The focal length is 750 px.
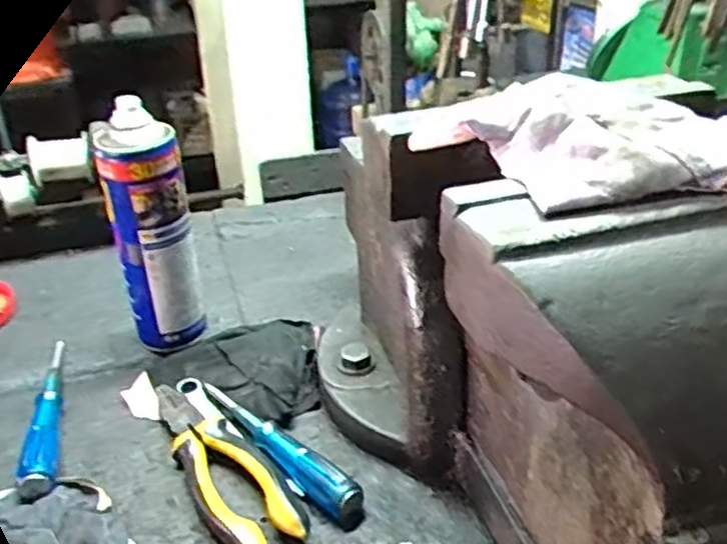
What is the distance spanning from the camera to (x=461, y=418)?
0.501 m

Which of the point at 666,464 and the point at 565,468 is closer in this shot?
the point at 666,464

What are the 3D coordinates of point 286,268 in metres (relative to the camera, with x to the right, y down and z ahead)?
(-0.087, -0.004, 0.846)

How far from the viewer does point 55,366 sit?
67.8 centimetres

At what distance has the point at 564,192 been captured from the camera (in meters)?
0.313

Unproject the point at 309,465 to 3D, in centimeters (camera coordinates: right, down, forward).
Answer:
(-3.8, 13.7, 52.6)

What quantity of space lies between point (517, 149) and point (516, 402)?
151 millimetres

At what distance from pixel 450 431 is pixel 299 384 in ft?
0.586

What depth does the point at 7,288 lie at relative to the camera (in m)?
0.787

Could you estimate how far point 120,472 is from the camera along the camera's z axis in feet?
1.850

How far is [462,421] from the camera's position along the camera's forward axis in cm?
50.2

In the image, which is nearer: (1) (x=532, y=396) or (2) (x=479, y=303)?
(2) (x=479, y=303)

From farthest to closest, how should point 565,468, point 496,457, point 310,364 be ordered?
point 310,364
point 496,457
point 565,468

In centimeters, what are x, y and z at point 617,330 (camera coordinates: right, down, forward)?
(9.5, 2.2, 28.0)

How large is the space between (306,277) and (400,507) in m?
0.363

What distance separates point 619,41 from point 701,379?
1135 millimetres

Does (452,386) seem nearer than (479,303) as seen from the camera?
No

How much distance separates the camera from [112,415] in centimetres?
62.6

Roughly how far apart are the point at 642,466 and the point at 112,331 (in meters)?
0.554

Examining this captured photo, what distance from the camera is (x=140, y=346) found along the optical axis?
27.51 inches

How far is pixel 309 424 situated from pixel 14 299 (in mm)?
378

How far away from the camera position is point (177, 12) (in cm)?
260.4

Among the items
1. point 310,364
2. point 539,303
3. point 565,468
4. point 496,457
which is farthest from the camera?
point 310,364
